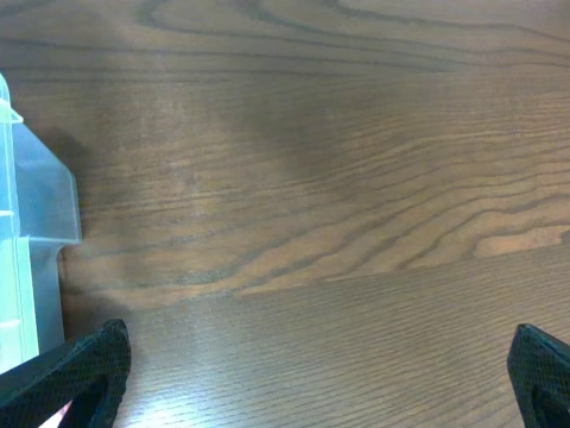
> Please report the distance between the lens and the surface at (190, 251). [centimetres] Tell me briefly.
Approximately 32.8 centimeters.
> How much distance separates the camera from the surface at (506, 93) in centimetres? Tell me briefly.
38.9 centimeters or so.
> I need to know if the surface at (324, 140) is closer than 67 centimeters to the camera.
Yep.
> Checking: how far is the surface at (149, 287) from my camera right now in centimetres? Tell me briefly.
The depth is 32.0 centimeters.
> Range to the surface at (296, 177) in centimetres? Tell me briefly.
The surface at (296, 177) sits about 34.9 centimeters away.
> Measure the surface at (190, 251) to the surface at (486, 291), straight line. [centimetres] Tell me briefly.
It comes to 27.2 centimeters.
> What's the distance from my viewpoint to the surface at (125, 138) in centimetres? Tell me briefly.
It's roughly 33.8 centimeters from the lens.
